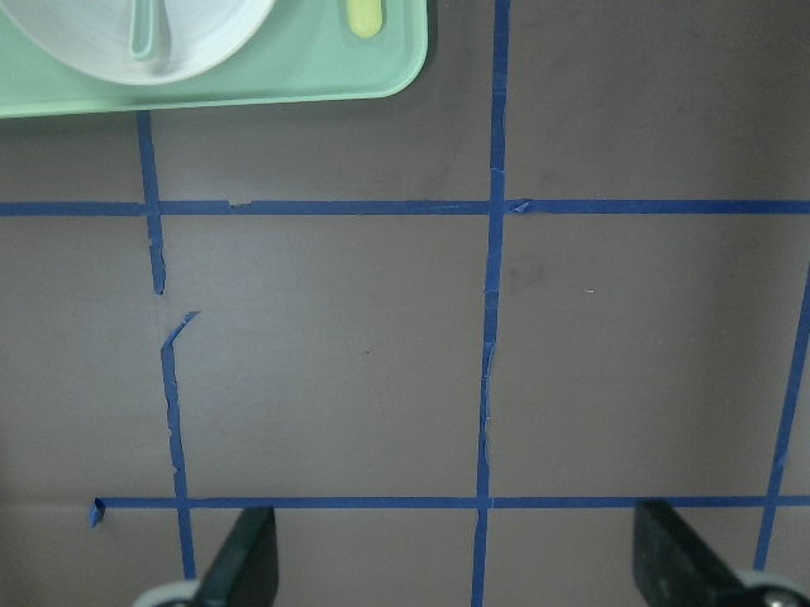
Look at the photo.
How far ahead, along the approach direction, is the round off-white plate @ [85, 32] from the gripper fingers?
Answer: About 244 mm, forward only.
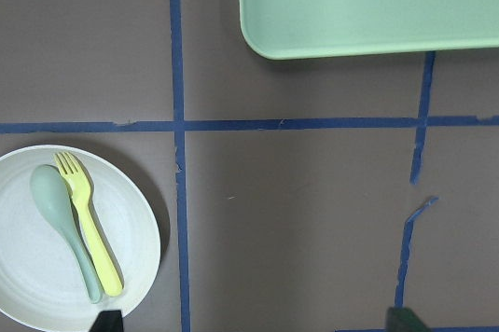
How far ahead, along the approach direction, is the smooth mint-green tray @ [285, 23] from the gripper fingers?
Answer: About 279 mm, forward only.
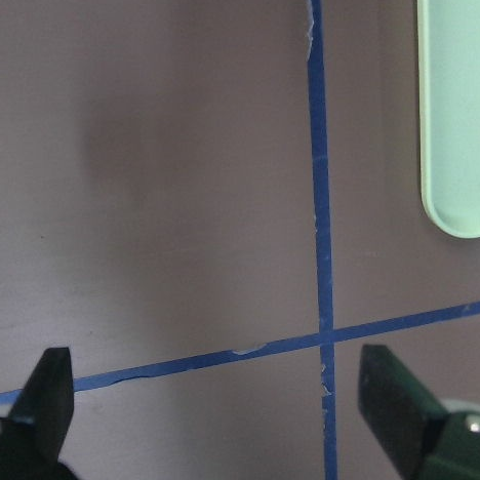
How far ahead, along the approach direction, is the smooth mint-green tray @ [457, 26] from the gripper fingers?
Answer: About 142 mm, forward only.
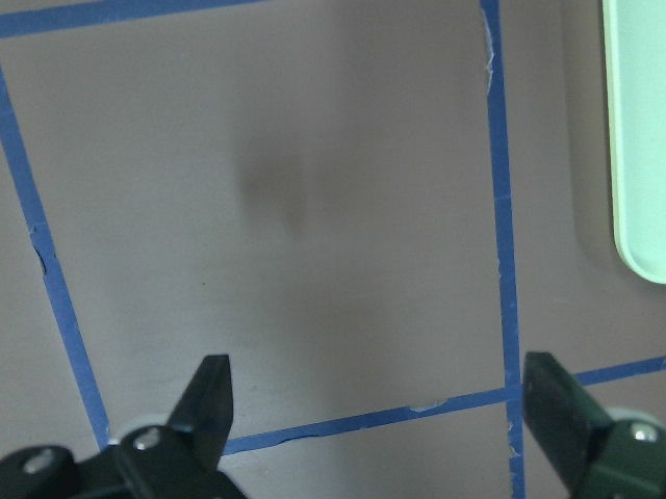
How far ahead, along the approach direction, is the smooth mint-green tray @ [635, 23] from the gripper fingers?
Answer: About 123 mm, forward only.
